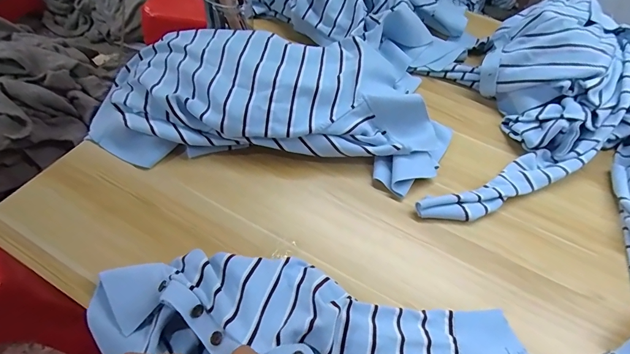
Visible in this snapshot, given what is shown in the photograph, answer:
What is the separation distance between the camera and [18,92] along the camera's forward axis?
3.772 feet

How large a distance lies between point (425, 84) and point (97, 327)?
67.5 cm

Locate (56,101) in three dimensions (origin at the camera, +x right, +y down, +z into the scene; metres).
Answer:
(-0.910, -0.264, 1.234)

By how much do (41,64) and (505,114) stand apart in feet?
4.719

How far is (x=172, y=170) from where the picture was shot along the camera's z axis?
554mm

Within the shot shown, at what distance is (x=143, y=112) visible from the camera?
56.6 centimetres

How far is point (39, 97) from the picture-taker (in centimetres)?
118.6

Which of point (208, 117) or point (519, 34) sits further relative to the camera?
point (519, 34)

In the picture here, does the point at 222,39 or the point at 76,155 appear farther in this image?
the point at 222,39

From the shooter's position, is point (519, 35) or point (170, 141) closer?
point (170, 141)

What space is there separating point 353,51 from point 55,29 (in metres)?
2.065

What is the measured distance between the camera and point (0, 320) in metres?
0.644

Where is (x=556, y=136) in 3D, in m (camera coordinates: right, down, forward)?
(0.408, -0.068, 0.594)

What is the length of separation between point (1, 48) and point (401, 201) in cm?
137.7

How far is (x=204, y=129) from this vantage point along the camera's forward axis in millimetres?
555

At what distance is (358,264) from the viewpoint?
486mm

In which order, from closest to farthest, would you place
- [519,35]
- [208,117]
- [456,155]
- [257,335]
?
[257,335] → [208,117] → [456,155] → [519,35]

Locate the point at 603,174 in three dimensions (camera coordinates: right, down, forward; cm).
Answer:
(49.0, -0.5, 59.5)

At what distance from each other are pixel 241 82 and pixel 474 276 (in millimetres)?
444

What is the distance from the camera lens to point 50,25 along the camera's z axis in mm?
1870

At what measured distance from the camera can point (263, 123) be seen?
1.740ft

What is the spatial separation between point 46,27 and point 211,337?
2252 mm

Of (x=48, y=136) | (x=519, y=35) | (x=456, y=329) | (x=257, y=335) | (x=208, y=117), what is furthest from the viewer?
(x=48, y=136)
